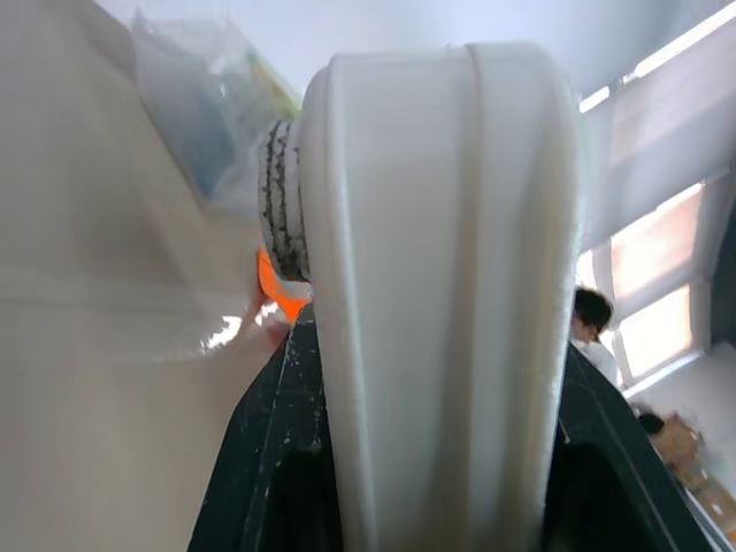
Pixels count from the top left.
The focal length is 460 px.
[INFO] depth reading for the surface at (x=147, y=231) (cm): 35.0
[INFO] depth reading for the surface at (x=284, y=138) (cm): 6.6
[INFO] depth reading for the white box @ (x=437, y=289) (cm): 5.7
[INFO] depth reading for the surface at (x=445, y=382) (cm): 5.7
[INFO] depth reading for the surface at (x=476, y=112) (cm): 5.7
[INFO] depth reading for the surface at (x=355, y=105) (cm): 5.8
